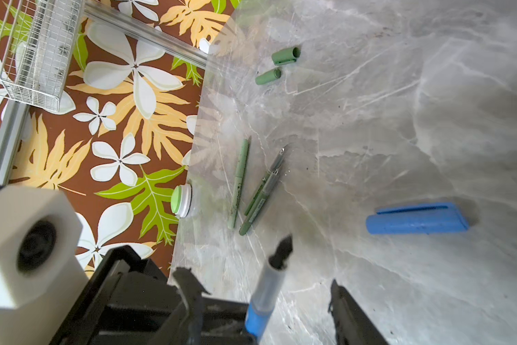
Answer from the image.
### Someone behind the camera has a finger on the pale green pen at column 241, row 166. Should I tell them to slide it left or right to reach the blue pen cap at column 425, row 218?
right

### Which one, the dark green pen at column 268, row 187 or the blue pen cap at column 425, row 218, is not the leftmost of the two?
the blue pen cap

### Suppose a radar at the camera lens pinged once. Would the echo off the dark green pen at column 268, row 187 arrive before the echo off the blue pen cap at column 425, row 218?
no

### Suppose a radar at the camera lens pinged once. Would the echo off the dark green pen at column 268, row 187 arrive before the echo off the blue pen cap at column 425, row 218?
no

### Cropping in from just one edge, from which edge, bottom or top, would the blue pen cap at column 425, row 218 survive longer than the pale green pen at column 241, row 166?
top

